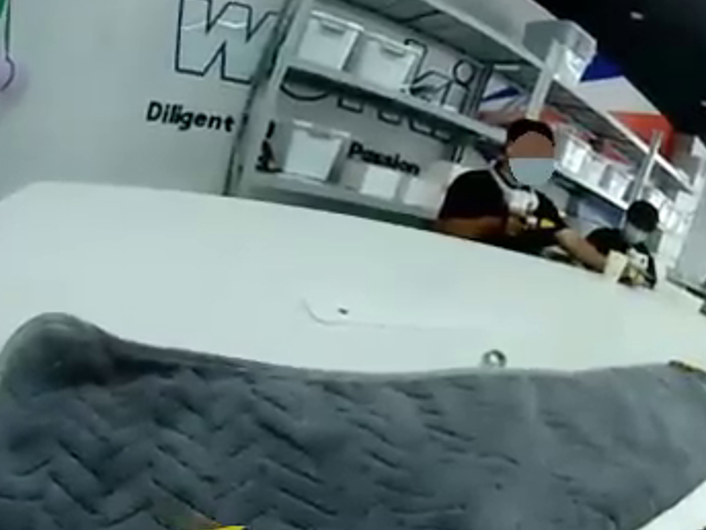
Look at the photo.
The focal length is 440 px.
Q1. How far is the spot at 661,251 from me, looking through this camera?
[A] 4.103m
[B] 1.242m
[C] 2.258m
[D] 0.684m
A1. A

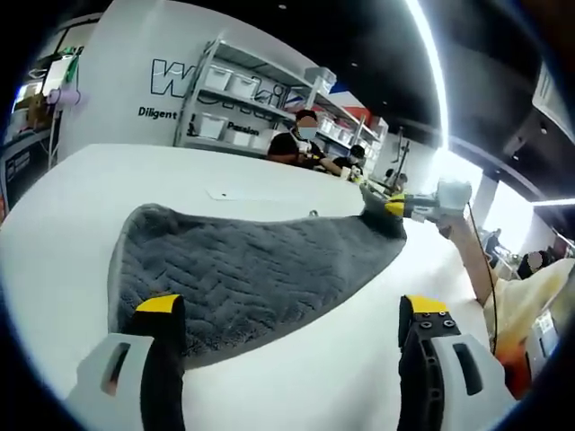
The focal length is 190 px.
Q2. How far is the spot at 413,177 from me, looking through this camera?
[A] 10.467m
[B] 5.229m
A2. B

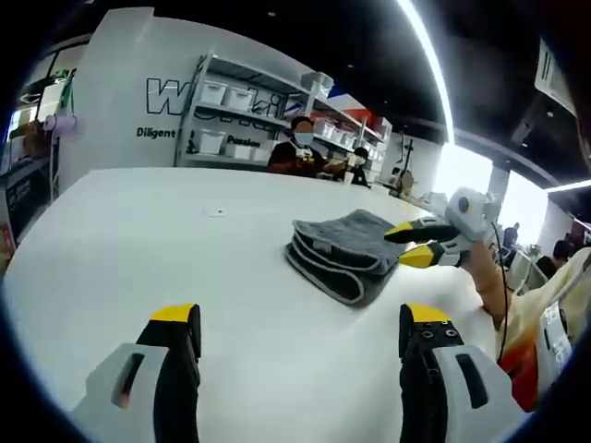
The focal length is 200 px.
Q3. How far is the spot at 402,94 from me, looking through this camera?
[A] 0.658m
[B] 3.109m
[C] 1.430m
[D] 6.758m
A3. B

